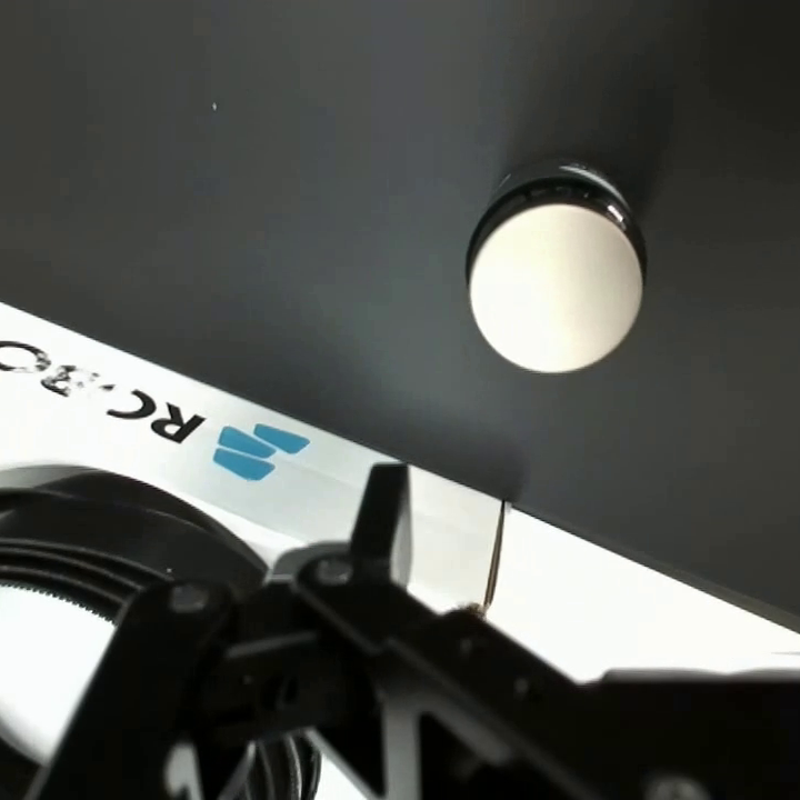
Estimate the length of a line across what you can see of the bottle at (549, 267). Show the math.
Actual size ≈ 5.6 cm
Opposite edges: (466, 267), (646, 267)
Apparent size = 646 − 466 = 180 px
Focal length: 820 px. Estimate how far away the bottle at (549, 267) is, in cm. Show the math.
Distance from the camera = focal length × actual size ÷ apparent size = 820 × 5.6 ÷ 180 = 25.5 cm
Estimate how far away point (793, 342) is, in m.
0.376
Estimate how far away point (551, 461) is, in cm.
41.2
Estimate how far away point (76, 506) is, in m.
0.299
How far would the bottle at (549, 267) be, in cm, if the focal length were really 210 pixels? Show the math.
Distance from the camera = focal length × actual size ÷ apparent size = 210 × 5.6 ÷ 180 = 6.5 cm
